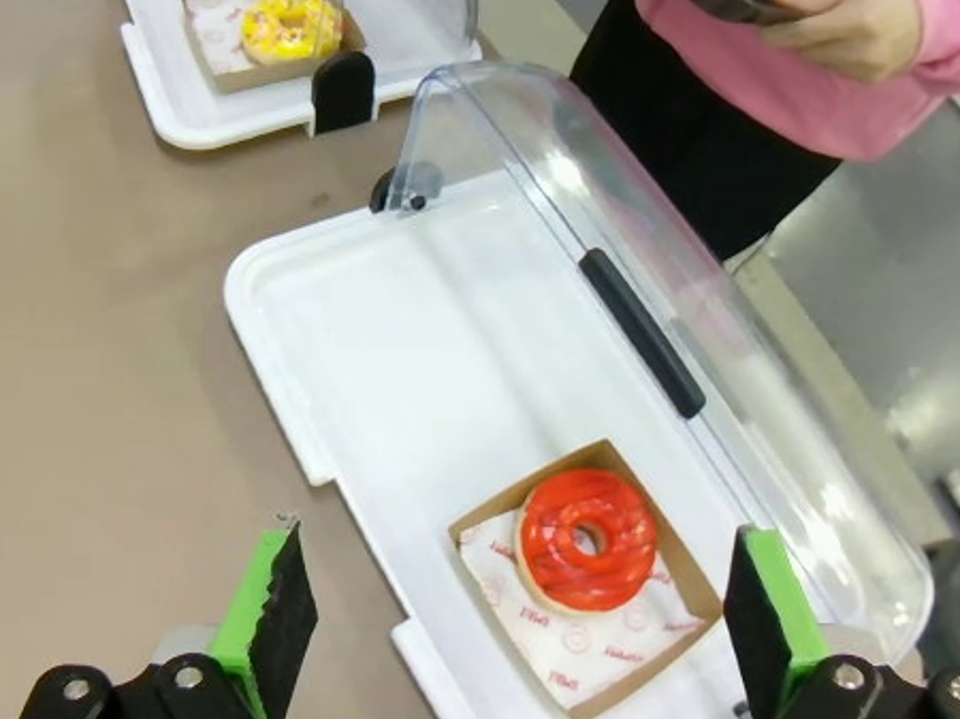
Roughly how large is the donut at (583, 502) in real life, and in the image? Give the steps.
True span ≈ 8.9 cm
Edges: (586, 470), (586, 611)
Apparent span = 611 - 470 = 141 px
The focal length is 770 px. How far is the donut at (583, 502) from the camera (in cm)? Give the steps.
Depth = focal length × true span / apparent span = 770 × 8.9 / 141 = 48.6 cm
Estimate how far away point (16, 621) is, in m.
0.384
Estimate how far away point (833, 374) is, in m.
1.852
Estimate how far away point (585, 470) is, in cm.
49.6
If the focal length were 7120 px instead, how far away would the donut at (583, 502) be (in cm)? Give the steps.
Depth = focal length × true span / apparent span = 7120 × 8.9 / 141 = 449.4 cm
